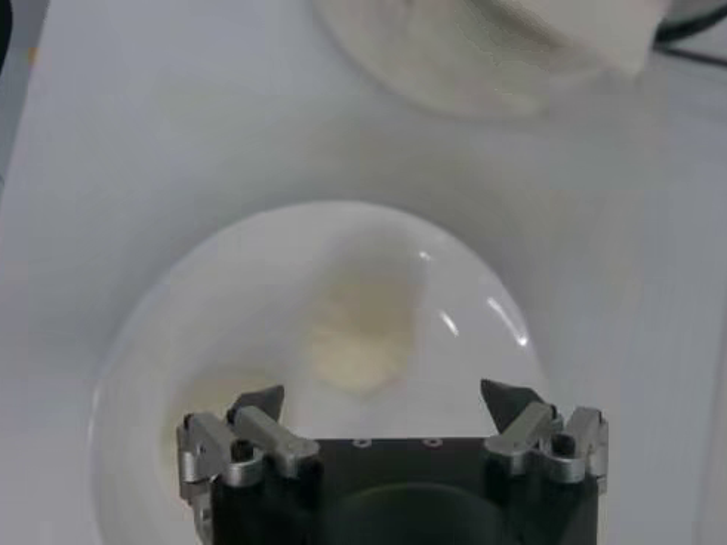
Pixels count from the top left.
**How far apart are the plate near 480,298 and the baozi near 360,333 in real space, point to point?
A: 9 centimetres B: 17 centimetres C: 5 centimetres D: 30 centimetres**
A

**What's the z-distance of the plate near 480,298 from the camera?
A: 157 centimetres B: 75 centimetres C: 36 centimetres**
C

**How much farther off is the surface at 382,147 than the surface at 27,274?
A: 13 centimetres B: 2 centimetres C: 7 centimetres D: 3 centimetres**
C

**is the surface at 3,410 closer than 50 centimetres to the camera
A: Yes B: No**
A

**Which is nearer in depth, the baozi near 360,333 or the surface at 640,333?
A: the surface at 640,333 B: the baozi near 360,333**
B

**Would you say the surface at 439,291 sits under 70 centimetres away from the camera?
A: No B: Yes**
B

**Estimate the camera's range to the surface at 219,131.
A: 16 centimetres B: 34 centimetres**
B

